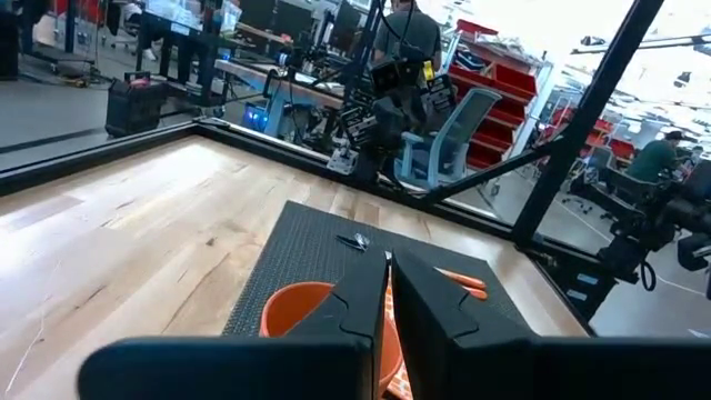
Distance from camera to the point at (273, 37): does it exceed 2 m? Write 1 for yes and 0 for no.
1
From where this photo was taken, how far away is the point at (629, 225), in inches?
30.7 in.
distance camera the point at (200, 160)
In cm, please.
62.1 cm.
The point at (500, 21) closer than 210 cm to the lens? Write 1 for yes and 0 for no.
0
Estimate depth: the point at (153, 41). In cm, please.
319.5 cm.
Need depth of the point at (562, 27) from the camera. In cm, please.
429.5 cm.
